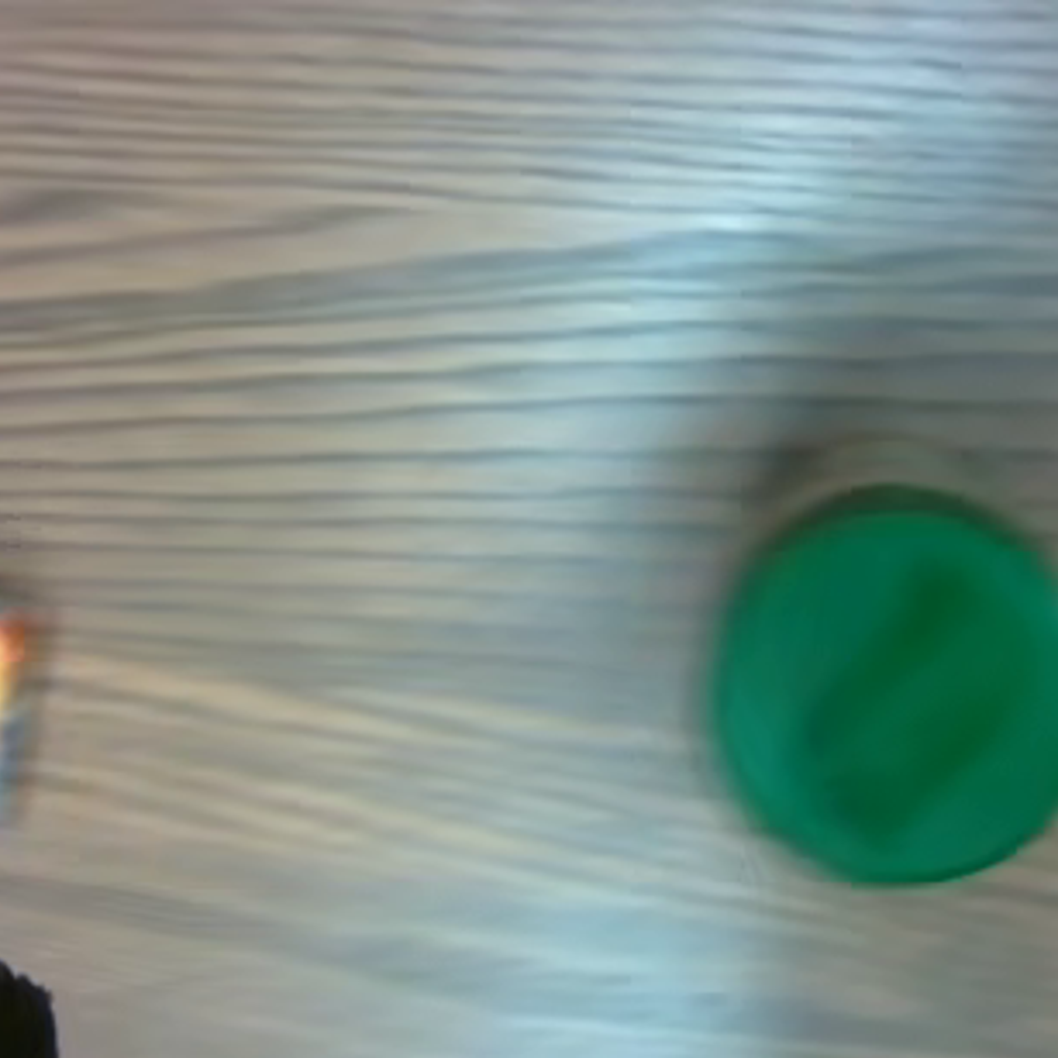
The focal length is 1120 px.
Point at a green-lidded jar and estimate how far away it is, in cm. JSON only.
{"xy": [901, 677], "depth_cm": 18.1}
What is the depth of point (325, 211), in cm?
25.8
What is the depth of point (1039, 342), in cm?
23.9
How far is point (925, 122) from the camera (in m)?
0.231
